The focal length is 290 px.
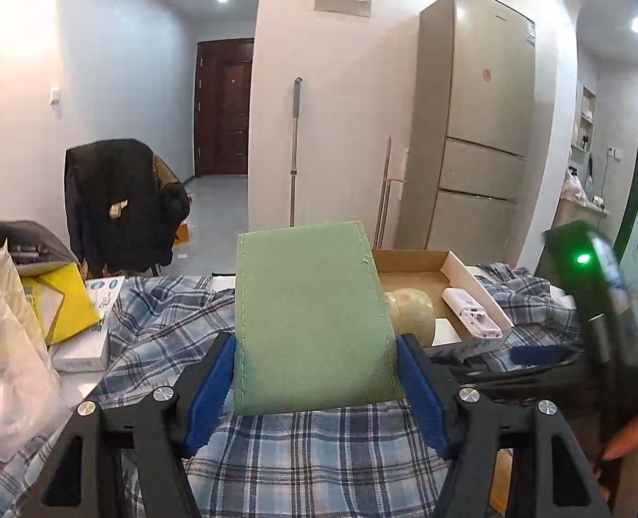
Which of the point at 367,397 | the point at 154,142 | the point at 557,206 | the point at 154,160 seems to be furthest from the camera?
the point at 154,142

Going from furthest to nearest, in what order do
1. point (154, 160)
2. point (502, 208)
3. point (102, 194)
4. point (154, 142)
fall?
1. point (154, 142)
2. point (502, 208)
3. point (154, 160)
4. point (102, 194)

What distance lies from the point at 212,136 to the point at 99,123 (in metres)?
2.318

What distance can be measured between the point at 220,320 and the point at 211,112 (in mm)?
4158

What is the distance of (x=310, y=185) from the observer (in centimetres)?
164.6

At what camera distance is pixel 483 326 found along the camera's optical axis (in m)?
0.284

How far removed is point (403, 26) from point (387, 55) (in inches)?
9.39

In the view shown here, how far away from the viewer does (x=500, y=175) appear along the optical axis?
119.2cm

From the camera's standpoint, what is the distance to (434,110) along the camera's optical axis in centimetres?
120.2

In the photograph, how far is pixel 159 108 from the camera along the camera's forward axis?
2479 mm

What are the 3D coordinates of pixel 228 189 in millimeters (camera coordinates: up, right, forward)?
(881, -1140, 3445)

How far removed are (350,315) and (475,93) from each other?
136.6 centimetres

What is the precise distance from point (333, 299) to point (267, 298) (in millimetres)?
29

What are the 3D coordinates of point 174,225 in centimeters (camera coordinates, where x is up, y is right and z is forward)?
(16.8, -71.1, 127.9)

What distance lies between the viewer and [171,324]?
280mm

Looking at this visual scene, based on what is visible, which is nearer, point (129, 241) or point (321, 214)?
point (129, 241)

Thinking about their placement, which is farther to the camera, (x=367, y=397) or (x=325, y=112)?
(x=325, y=112)

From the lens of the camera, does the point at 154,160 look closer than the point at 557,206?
Yes

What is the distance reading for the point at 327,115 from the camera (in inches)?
57.70

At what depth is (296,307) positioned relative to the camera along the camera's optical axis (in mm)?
121

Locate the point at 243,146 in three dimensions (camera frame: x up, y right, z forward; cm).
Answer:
(160.9, -107.2, 379.5)

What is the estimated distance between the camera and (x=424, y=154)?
1.365m

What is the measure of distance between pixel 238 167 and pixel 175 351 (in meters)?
4.086
